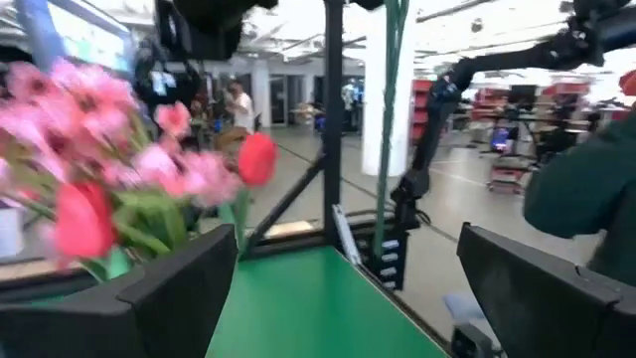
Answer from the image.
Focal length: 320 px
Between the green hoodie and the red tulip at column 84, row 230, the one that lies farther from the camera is the green hoodie.
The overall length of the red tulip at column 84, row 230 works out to 4.1 cm.
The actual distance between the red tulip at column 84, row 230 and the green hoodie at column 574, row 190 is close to 64.1 cm.
